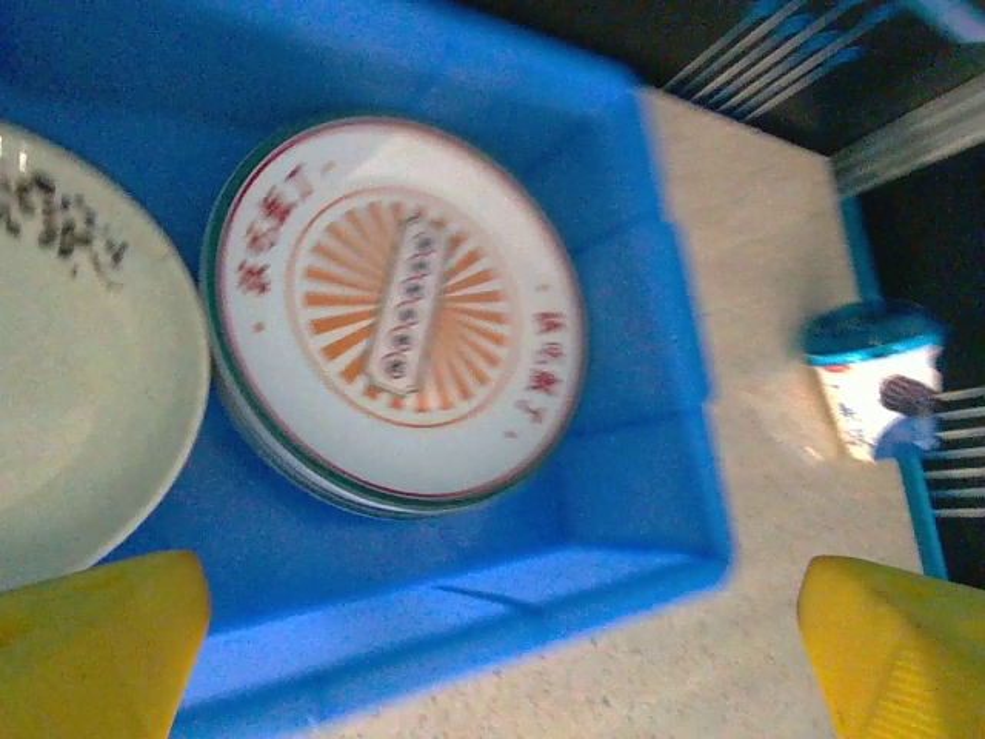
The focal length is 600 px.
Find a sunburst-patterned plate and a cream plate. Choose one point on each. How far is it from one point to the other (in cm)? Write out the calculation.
Sunburst-patterned plate: at (397, 308), depth ≈ 26.3 cm
Cream plate: at (77, 401), depth ≈ 19.5 cm
Offset across the image ≈ 10.2 cm
Depth offset = 26.3 − 19.5 = 6.8 cm
Total distance = √(offset across the image² + depth offset²) = √(10.2² + 6.8²) = 12.3 cm
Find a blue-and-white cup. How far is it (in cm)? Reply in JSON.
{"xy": [878, 377], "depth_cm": 44.7}
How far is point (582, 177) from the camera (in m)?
0.298
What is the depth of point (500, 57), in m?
0.244
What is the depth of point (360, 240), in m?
0.261
